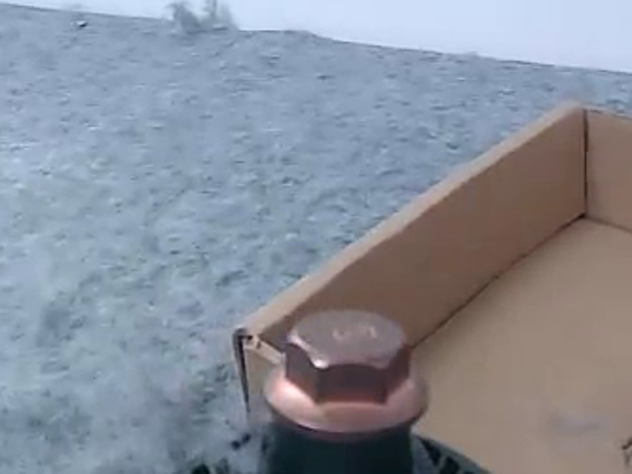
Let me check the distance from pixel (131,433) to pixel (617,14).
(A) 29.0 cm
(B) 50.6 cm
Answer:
(A)
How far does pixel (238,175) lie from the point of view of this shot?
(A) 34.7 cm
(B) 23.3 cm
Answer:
(A)
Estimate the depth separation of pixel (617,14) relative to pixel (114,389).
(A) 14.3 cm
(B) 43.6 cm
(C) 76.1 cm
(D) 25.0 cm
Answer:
(A)
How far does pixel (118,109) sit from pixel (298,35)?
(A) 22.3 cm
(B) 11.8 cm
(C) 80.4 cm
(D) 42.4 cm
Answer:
(B)
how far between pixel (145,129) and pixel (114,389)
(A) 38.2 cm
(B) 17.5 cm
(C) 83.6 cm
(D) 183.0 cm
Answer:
(B)
